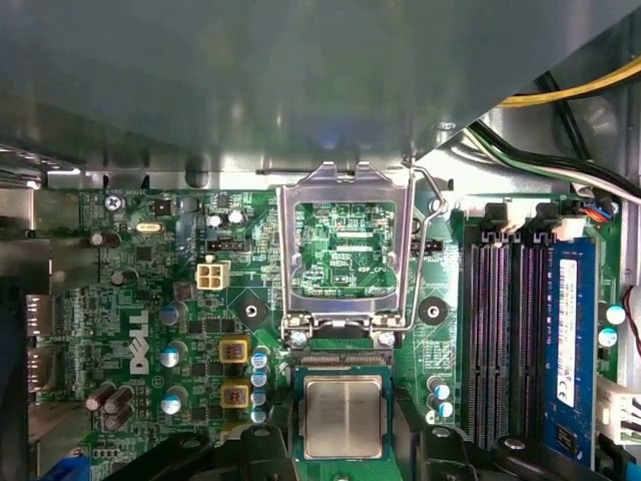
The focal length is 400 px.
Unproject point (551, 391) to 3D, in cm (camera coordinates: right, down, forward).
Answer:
(9.1, 5.8, 15.5)

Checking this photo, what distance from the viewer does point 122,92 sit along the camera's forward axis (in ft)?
0.247

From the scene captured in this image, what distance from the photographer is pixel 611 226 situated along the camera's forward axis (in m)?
0.167

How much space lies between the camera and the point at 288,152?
0.429ft

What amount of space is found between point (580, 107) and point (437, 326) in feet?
0.385

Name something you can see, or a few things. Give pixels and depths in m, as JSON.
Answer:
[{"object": "cpu", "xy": [342, 415], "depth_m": 0.151}, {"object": "motherboard", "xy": [150, 302], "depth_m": 0.163}]

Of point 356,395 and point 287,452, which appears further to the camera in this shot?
point 356,395

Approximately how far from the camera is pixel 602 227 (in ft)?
0.547

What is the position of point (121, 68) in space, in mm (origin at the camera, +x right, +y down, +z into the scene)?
(-33, -29, 64)

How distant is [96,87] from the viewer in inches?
2.88

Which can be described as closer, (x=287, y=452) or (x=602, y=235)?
(x=287, y=452)

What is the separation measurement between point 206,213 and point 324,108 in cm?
9.2

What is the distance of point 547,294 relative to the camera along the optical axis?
0.155 m

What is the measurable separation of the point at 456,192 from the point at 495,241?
1.03 inches

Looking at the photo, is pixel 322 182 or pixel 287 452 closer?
pixel 287 452

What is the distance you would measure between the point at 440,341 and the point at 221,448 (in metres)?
0.100

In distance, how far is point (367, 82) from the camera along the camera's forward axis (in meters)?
0.070

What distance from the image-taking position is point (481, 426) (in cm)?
16.4
